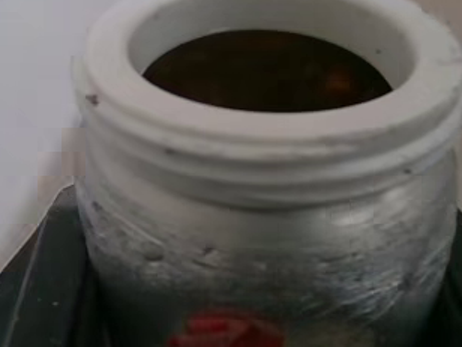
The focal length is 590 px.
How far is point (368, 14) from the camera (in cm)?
6.5
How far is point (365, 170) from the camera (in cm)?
5.3
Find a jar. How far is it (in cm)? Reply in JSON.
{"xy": [306, 223], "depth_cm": 5.4}
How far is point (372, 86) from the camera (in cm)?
6.8
